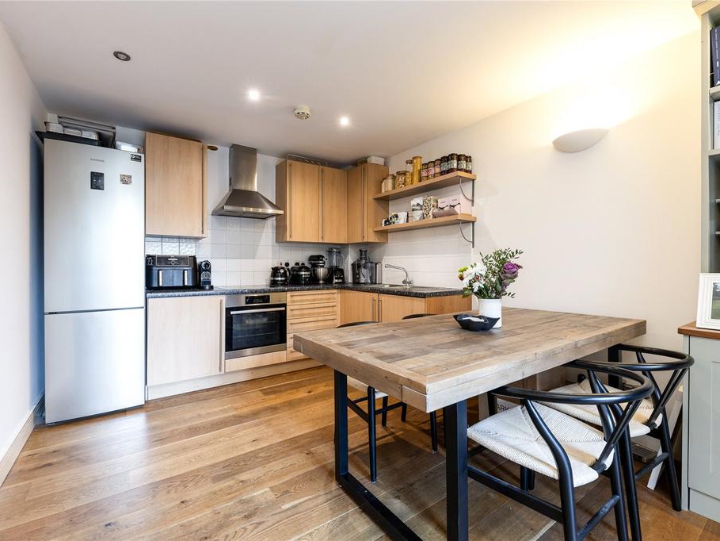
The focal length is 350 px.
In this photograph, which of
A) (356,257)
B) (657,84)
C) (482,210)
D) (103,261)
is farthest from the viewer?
(356,257)

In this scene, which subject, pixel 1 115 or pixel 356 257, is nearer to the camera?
pixel 1 115

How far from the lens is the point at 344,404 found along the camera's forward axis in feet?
5.52

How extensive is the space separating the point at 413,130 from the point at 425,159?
427mm

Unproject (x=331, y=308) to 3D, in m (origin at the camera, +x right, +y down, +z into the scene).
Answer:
(-0.32, 0.41, 3.81)

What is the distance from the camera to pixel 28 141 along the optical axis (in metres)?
2.31

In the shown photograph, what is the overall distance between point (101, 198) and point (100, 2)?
1.33 m

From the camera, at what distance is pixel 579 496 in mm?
1682

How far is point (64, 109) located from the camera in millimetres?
2778

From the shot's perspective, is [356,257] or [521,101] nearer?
[521,101]

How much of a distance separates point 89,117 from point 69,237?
1218mm

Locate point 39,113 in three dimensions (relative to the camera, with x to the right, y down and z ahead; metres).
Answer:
(-2.42, -1.18, 2.58)

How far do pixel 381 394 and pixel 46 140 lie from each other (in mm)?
2901

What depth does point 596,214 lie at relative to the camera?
2337 millimetres

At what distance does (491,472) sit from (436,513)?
483 millimetres

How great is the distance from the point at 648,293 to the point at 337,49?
237 centimetres

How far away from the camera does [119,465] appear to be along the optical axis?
192 cm

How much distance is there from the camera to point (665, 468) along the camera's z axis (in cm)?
162

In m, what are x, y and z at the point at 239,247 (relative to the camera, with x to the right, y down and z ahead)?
(-1.35, -0.26, 3.85)

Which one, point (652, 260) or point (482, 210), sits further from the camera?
point (482, 210)

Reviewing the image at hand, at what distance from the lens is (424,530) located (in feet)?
4.77

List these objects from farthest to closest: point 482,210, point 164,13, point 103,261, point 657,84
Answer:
point 482,210
point 103,261
point 657,84
point 164,13

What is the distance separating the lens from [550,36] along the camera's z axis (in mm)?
1962
